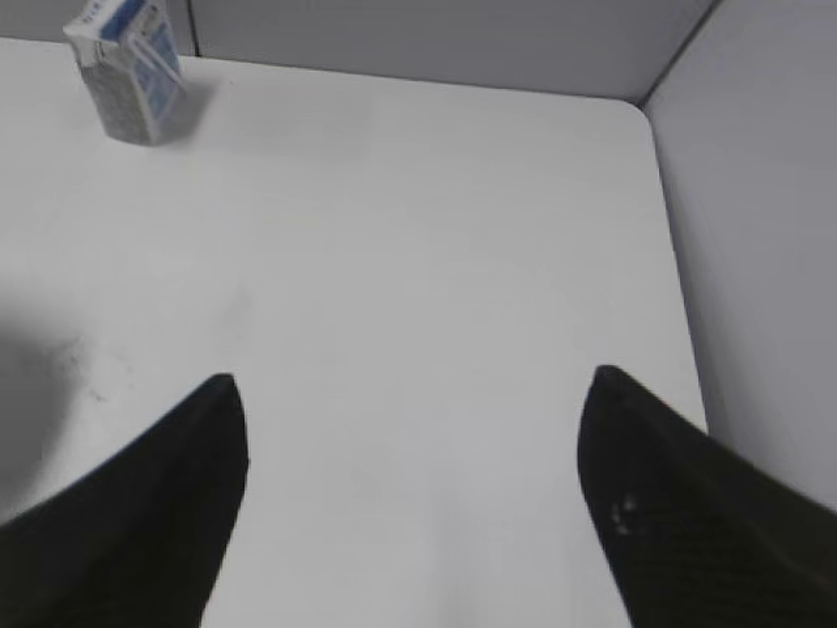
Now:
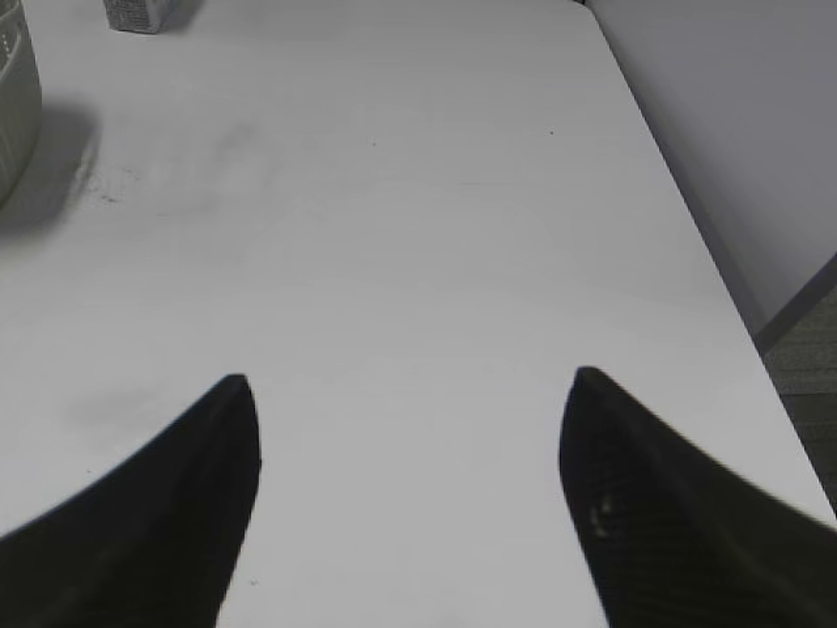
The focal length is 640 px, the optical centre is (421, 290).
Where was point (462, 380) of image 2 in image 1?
out of view
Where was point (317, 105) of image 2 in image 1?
[323, 259]
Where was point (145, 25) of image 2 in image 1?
[144, 138]
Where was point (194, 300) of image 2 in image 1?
hidden
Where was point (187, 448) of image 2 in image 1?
on the gripper
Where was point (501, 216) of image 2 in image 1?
[502, 429]
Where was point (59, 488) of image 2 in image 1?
out of view
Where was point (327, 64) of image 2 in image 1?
[339, 195]
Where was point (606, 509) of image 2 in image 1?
on the gripper
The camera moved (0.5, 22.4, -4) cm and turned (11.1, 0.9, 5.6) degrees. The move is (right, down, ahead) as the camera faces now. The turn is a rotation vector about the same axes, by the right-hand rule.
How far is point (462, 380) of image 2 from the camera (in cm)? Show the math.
In image 1: out of view, so can't triangulate
Estimated depth ≈ 36.1 cm
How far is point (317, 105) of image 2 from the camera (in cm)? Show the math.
In image 1: (323, 259)
Lens distortion: small
Without the rotation = (323, 259) rotated by (-11.1, -0.9, -5.6) degrees = (315, 394)
Shift in y = 394 − 105 = 289 px
Pixels from centre = 394 − 290 = 104 px
Depth = (focal length × move down − pixels from centre × move ahead) / shift = (640 × 22.4 − 104 × (-4)) / 289 = (14336 − (-416)) / 289 = 14752 / 289 = 51.0 cm
